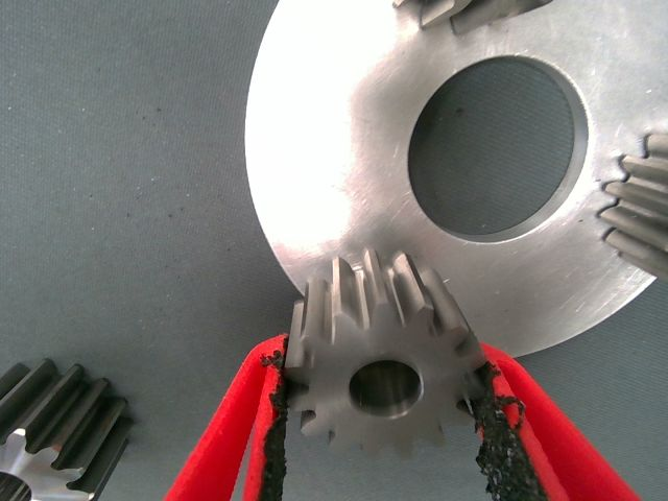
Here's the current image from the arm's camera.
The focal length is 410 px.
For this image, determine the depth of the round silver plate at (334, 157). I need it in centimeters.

about 11.1 centimeters

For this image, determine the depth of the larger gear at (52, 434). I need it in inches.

about 4.7 inches

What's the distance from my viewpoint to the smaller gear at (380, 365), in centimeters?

about 8.8 centimeters

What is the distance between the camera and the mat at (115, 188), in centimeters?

about 11.8 centimeters

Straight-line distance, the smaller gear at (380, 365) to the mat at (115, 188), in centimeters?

about 9.1 centimeters

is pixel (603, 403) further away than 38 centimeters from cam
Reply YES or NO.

NO

